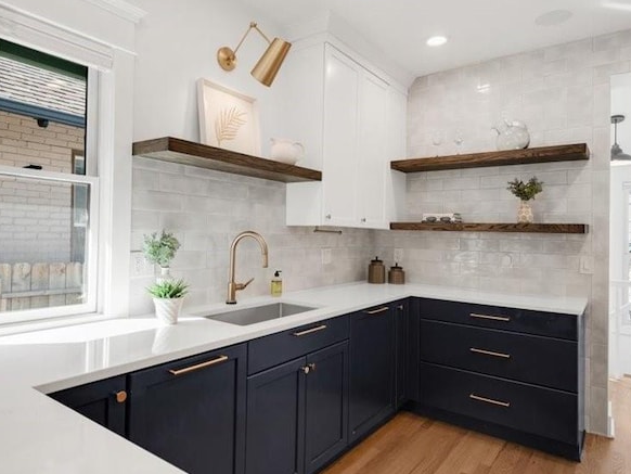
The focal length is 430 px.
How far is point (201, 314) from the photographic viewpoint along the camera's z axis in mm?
2265

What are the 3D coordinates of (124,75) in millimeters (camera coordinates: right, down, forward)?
(-916, -774, 2064)

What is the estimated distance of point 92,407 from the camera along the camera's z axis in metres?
1.34

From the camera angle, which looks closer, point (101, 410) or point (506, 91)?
point (101, 410)

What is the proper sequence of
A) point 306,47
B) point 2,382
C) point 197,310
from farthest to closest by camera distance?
point 306,47 > point 197,310 > point 2,382

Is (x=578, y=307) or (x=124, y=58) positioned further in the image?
(x=578, y=307)

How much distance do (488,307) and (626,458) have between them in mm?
1158

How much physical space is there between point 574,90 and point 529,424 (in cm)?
231

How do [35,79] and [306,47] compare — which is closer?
[35,79]

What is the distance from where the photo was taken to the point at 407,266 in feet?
12.5

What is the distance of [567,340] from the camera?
8.37ft

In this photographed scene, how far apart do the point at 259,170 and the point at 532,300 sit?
6.45 ft

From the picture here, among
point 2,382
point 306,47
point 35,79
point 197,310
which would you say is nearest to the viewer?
point 2,382

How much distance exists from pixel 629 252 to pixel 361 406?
611 centimetres

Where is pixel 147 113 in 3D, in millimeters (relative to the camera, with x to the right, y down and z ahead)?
(-846, -625, 2180)

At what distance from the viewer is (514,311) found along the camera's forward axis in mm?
2732

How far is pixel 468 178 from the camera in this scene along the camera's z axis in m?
3.51

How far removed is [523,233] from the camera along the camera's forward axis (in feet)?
10.7

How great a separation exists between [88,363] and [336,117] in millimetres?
2169

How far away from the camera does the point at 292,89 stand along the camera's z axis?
9.76 ft

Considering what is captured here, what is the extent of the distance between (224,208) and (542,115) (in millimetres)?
2431

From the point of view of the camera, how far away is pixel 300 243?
317 centimetres

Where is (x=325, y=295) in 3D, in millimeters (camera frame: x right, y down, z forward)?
(71, 402, 2972)
